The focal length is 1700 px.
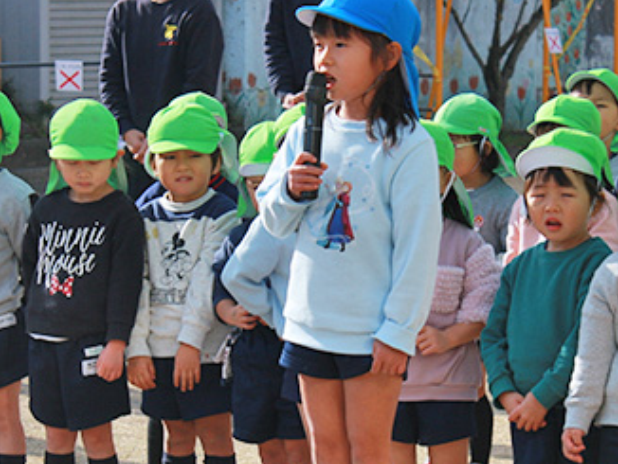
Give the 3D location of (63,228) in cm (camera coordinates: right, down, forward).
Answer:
(-84, -1, 580)

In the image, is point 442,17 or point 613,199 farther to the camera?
point 442,17

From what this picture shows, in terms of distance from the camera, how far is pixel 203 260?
5.80m

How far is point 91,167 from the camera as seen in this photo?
576 centimetres

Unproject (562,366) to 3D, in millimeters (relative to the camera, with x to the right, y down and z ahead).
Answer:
(743, 395, 4989)

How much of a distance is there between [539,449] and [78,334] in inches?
64.5

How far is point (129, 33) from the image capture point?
23.6 feet

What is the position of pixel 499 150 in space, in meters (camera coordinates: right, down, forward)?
(0.71, -0.30, 6.31)

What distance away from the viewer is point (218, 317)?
5.69m

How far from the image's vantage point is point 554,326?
5092 mm

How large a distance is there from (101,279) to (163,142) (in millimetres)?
507

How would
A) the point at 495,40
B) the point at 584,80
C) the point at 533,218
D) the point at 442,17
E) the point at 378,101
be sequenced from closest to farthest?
1. the point at 378,101
2. the point at 533,218
3. the point at 584,80
4. the point at 442,17
5. the point at 495,40

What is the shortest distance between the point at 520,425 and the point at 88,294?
5.15 ft

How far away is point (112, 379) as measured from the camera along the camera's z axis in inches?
225

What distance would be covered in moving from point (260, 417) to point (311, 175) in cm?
180

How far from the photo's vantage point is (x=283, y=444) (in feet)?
19.1

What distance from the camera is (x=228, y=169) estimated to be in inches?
236

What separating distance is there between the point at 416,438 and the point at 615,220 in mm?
1091

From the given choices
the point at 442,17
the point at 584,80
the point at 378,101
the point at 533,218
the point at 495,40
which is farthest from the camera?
the point at 495,40

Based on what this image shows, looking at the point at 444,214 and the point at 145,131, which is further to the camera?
the point at 145,131

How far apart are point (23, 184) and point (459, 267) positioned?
1764 millimetres

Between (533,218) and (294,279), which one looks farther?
(533,218)

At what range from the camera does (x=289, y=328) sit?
4.29 metres
